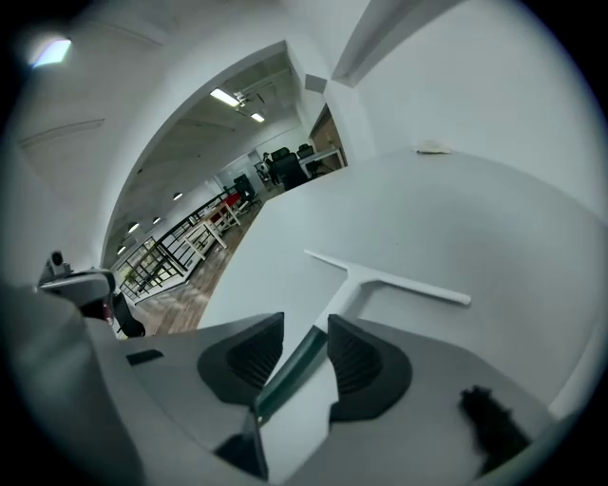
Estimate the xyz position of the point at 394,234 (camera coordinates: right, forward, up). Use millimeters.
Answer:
(151, 221, 15)

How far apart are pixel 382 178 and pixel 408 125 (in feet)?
2.074

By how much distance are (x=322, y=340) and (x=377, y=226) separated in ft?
0.723

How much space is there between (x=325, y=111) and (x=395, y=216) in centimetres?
272.8

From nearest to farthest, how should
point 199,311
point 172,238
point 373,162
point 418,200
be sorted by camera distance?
point 418,200 < point 373,162 < point 199,311 < point 172,238

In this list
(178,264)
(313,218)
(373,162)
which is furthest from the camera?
(178,264)

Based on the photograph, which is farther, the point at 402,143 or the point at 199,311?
the point at 199,311

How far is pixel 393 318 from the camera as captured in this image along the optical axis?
0.424 feet

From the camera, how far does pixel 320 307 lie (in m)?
0.181

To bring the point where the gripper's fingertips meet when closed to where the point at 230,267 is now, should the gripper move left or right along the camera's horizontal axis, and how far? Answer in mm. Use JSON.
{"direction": "left", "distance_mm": 215}

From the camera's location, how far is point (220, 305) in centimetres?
27.2

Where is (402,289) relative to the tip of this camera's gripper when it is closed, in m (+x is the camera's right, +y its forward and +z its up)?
(0.123, 0.043, -0.001)

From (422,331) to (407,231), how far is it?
0.164 m

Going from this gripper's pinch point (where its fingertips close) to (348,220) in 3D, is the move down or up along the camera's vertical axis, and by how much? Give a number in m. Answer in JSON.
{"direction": "up", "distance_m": 0.106}

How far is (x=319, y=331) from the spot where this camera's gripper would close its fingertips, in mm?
44

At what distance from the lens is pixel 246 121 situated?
4.197 meters

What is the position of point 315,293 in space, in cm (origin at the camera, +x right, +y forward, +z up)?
(1.5, 20.2, -7.3)

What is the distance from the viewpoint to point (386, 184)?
0.382 metres

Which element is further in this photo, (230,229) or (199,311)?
(230,229)

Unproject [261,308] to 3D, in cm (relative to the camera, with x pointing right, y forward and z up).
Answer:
(-7.3, 21.9, -10.8)

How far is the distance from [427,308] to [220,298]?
37.3 cm

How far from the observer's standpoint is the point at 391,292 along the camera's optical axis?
0.500 ft

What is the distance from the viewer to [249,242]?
47.5 centimetres

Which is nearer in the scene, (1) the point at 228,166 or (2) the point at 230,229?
(2) the point at 230,229

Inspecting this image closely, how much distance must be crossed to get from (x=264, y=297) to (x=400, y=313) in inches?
8.12

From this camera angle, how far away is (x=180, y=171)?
3915 mm

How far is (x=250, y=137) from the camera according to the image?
4.475 metres
